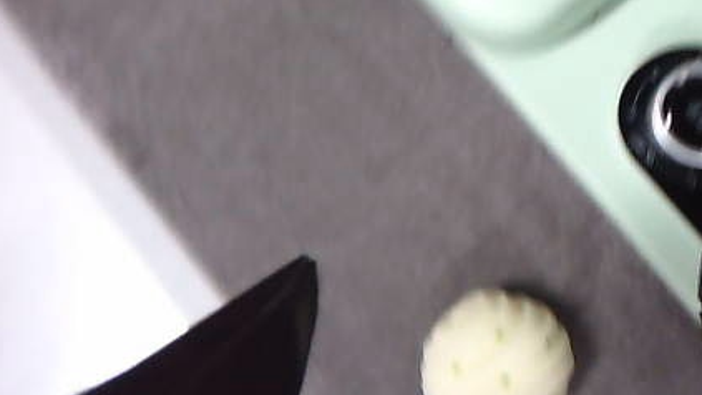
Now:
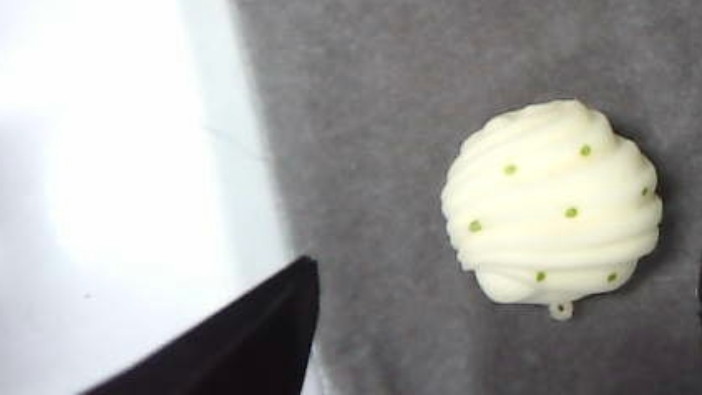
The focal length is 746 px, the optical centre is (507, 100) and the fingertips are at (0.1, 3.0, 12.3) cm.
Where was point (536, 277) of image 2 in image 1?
out of view
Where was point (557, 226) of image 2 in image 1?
[500, 393]
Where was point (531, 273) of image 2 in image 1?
out of view
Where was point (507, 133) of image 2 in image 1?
[448, 335]
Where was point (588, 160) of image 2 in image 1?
[502, 341]
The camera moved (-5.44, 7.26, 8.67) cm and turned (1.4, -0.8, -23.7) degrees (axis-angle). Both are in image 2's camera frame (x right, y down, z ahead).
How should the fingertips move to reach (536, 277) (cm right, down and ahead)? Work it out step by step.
In image 1: out of view, so can't triangulate
Estimated depth ~ 18.4 cm
Right of the camera = (x - centre x) * depth / focal length = (536 - 507) * 18.4 / 746 = 0.7 cm
Down from the camera = (y - centre y) * depth / focal length = (277 - 100) * 18.4 / 746 = 4.4 cm
Offset = (right, down, depth) - fingertips = (0.7, 4.4, 18.4) - (0.1, 3.0, 12.3) = (0.6, 1.4, 6.1) cm
Would the fingertips close on that exact spot? no
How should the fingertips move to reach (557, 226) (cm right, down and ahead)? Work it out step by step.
In image 1: (500, 393)
Lens distortion: small
With the camera's turn undone = (500, 393) rotated by (-1.4, 0.8, 23.7) degrees = (388, 388)
Shift in x = 388 - 557 = -169 px
Pixels from centre = 388 - 507 = -119 px
Depth = (focal length * move right - pixels from centre * move ahead) / shift = (746 * (-5.44) - (-119) * 8.67) / (-169) = (-4058.24 - (-1031.73)) / (-169) = -3026.51 / (-169) = 17.9 cm
Right of the camera = (x - centre x) * depth / focal length = (557 - 507) * 17.9 / 746 = 1.2 cm
Down from the camera = (y - centre y) * depth / focal length = (226 - 100) * 17.9 / 746 = 3.0 cm
Offset = (right, down, depth) - fingertips = (1.2, 3.0, 17.9) - (0.1, 3.0, 12.3) = (1.1, 0.0, 5.6) cm
Would the fingertips close on that exact spot? no
